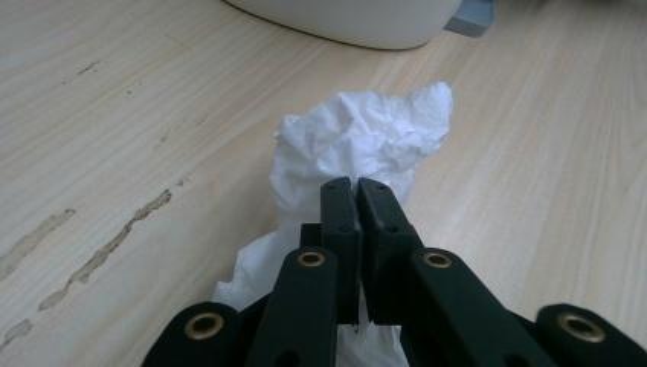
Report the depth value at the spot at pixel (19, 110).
Its depth is about 0.152 metres.
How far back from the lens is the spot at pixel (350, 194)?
About 0.097 metres from the camera.
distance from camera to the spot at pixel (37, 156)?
The depth is 0.144 metres.
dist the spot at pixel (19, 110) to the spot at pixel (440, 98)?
They're about 0.191 metres apart.
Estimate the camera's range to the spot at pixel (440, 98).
It's about 0.140 metres away.
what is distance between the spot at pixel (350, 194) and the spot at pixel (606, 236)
Around 0.167 metres.
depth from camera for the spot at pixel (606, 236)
0.177 metres.
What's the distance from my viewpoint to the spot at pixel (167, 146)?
Roughly 0.157 metres.
